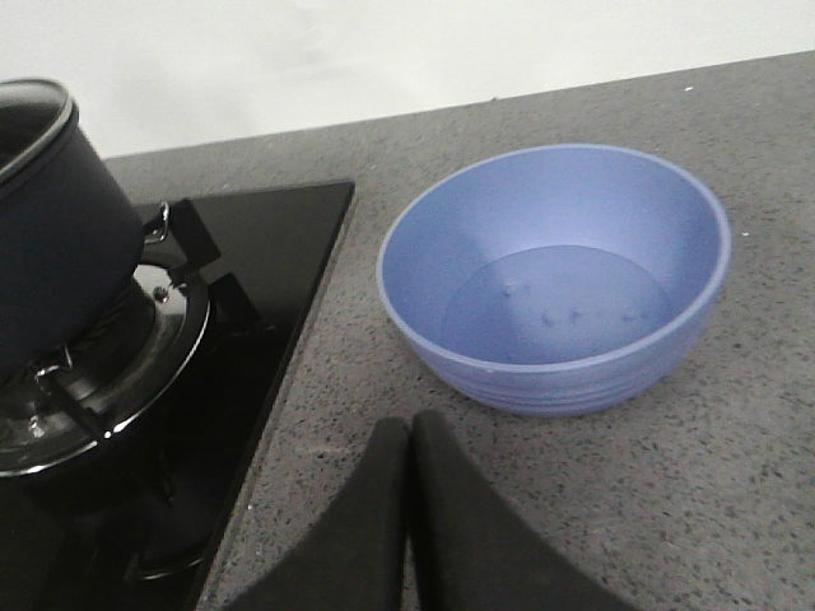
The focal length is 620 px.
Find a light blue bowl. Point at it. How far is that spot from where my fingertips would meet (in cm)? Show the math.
Where the fingertips would meet: pixel (416, 461), depth ≈ 11.7 cm
Light blue bowl: pixel (550, 279), depth ≈ 33.4 cm
Forward = object depth - fingertip depth = 33.4 - 11.7 = 21.7 cm
Right of the fingertips ≈ 7.3 cm
Down from the fingertips ≈ -3.9 cm
Distance = √(forward² + right² + down²) = √(21.7² + 7.3² + (-3.9)²) = 23.2 cm
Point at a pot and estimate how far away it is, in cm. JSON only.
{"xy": [71, 234], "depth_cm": 30.7}
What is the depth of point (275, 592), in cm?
6.3
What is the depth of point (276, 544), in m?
0.280
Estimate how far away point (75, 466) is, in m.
0.335
